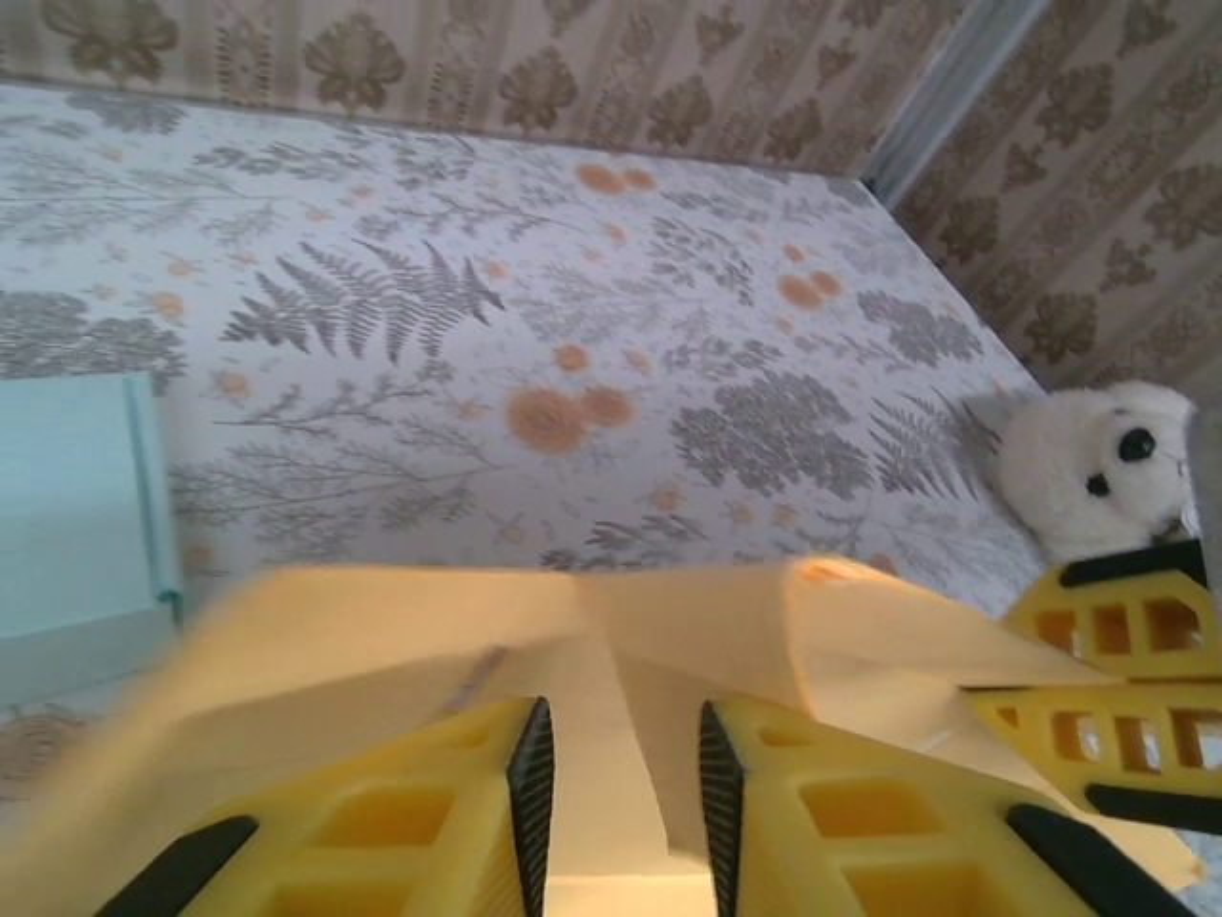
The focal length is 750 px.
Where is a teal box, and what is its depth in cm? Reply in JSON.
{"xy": [90, 577], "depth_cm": 23.4}
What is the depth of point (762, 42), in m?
0.636
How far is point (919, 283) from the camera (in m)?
0.685
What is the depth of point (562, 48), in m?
0.568
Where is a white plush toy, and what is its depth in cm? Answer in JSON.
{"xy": [1093, 463], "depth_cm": 46.1}
